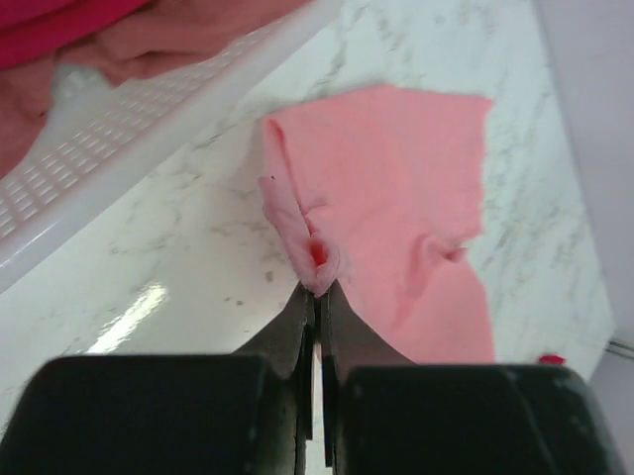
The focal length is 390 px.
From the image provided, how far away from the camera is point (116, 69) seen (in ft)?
0.735

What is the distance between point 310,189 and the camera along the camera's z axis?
336mm

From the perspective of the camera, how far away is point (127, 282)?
0.274 m

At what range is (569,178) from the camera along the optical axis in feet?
2.043

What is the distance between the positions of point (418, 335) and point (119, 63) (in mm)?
385

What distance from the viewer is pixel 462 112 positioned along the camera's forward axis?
441mm

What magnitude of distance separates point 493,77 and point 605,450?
1.720ft

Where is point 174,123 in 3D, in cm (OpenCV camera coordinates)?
(-6.8, -5.3, 17.8)

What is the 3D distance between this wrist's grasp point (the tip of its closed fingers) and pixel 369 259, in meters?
0.246

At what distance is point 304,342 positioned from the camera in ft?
0.285

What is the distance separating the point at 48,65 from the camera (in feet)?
0.682

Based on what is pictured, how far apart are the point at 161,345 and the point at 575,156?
0.650 meters

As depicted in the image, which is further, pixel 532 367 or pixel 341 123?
pixel 341 123

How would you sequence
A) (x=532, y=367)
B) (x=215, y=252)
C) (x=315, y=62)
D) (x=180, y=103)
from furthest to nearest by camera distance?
(x=315, y=62) → (x=215, y=252) → (x=180, y=103) → (x=532, y=367)

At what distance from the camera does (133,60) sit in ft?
0.728

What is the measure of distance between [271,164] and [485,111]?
0.299 metres

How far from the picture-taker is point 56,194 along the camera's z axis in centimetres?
16.7

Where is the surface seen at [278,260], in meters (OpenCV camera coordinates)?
(-0.038, 0.019, 0.341)

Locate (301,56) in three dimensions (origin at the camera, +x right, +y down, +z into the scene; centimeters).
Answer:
(-1.7, -15.2, 32.1)

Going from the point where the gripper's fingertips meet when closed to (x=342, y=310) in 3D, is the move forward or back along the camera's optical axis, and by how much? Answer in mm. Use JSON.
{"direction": "back", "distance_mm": 42}

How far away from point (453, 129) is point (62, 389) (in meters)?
0.458

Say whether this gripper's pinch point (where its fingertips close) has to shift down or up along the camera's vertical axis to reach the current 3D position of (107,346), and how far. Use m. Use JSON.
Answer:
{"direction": "down", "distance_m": 0.058}

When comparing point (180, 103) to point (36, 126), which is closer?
point (180, 103)

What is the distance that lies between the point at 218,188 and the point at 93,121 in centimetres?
9.9

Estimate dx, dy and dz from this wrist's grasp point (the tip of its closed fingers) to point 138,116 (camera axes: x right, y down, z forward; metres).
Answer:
(-0.092, -0.081, 0.046)

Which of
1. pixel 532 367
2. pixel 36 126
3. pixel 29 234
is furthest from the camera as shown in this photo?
pixel 36 126

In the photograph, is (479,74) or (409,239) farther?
(479,74)
